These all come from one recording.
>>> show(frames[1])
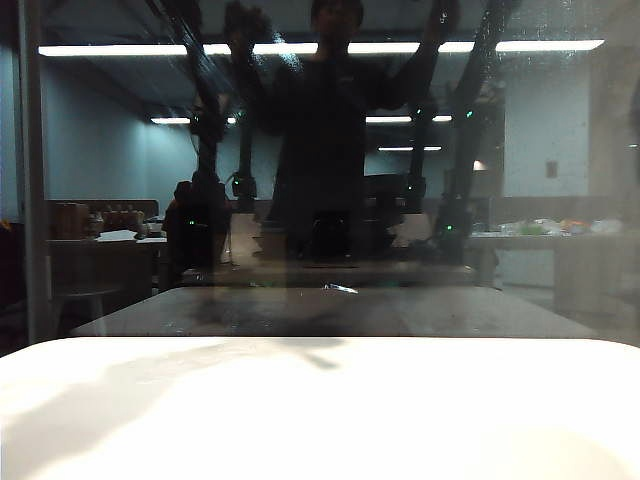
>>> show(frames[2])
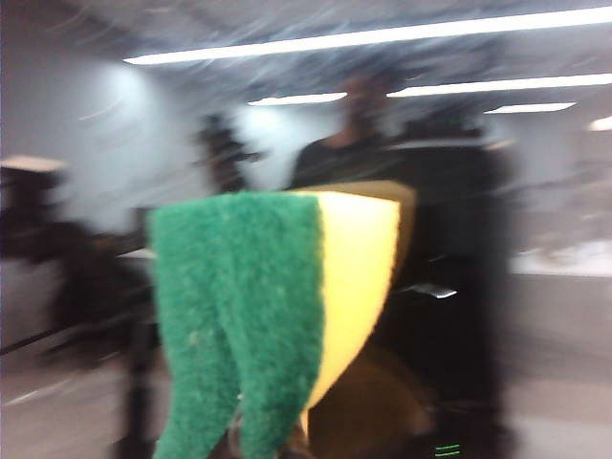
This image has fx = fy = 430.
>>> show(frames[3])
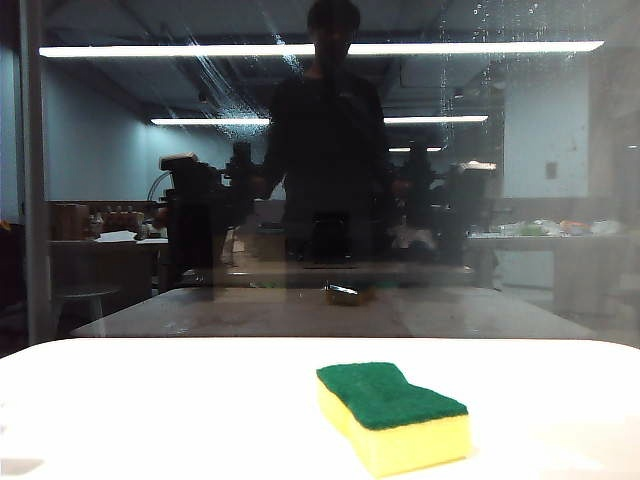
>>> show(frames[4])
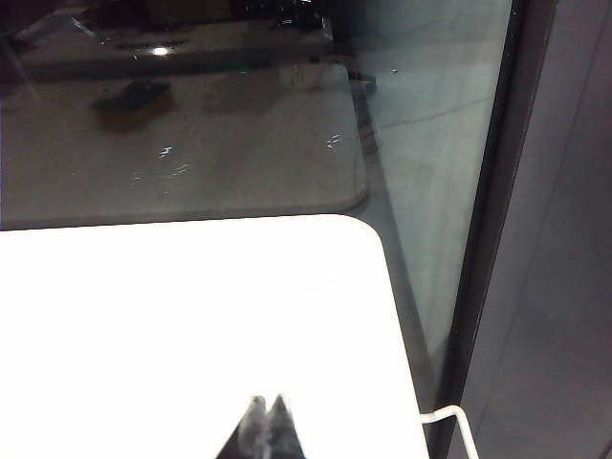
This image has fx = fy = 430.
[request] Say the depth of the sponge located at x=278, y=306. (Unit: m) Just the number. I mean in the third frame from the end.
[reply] 0.082
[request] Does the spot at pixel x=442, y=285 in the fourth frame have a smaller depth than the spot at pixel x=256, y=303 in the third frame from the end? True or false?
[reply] False.
